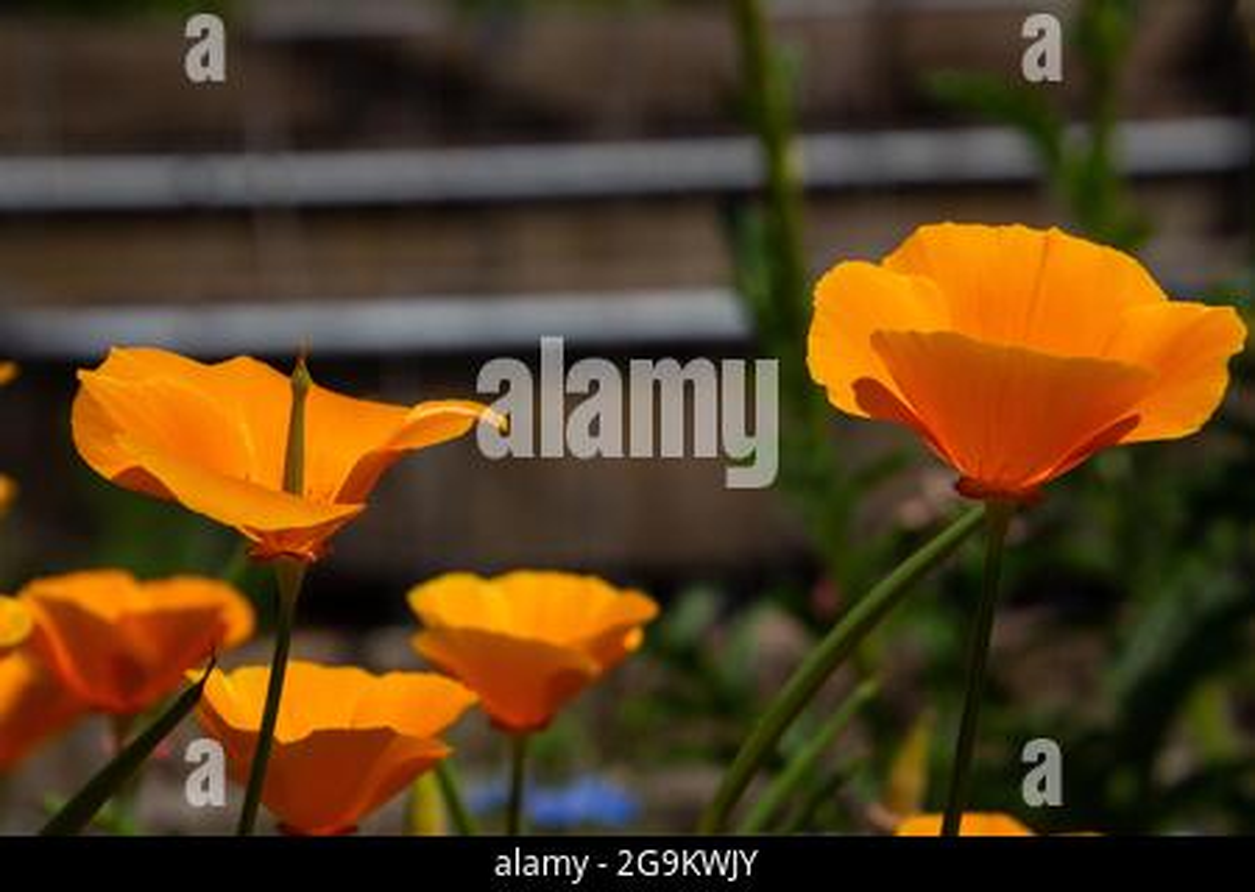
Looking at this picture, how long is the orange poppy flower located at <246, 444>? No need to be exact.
6 centimetres
